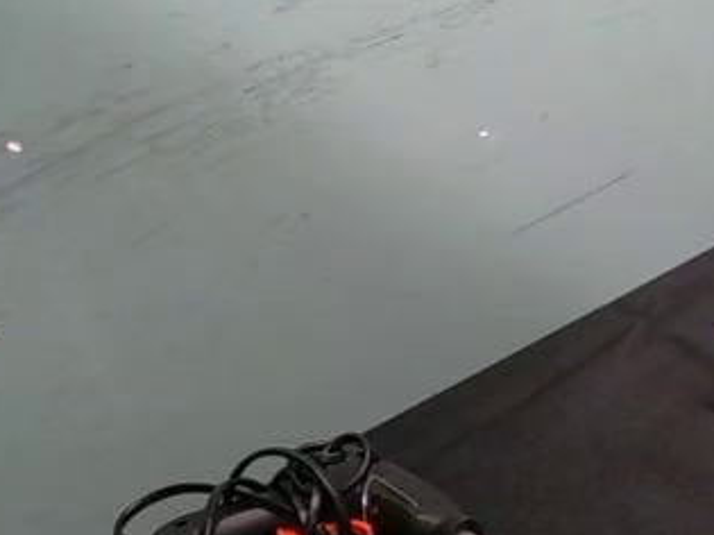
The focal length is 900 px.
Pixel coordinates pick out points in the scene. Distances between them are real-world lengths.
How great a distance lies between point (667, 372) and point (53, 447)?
513 millimetres

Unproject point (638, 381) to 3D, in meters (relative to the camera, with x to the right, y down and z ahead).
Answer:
(0.130, 0.053, 0.399)

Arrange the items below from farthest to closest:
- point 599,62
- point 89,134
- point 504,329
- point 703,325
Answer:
point 504,329 > point 599,62 > point 89,134 > point 703,325

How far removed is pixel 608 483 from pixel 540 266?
42.6 centimetres

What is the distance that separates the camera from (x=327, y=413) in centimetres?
76.6

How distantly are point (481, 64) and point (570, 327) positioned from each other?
0.304 m

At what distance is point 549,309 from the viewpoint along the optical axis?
77.6 cm

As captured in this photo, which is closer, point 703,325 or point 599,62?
point 703,325

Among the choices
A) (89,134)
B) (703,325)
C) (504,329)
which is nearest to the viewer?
(703,325)

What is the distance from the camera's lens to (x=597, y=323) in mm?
458

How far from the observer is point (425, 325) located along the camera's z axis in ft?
2.487

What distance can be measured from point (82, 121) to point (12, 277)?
0.127 metres

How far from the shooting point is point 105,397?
727mm

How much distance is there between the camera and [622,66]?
2.367 ft

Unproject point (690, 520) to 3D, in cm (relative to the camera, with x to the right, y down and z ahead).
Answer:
(12.1, 9.3, 31.3)

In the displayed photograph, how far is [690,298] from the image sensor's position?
440 mm

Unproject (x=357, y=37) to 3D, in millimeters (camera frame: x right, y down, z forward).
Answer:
(1, -173, 678)

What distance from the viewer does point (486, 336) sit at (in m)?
0.772

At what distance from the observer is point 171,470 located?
2.481 ft

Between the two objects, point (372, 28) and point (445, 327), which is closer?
point (372, 28)

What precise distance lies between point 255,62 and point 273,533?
0.399 meters

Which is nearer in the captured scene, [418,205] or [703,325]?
[703,325]

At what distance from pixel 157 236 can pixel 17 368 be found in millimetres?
144
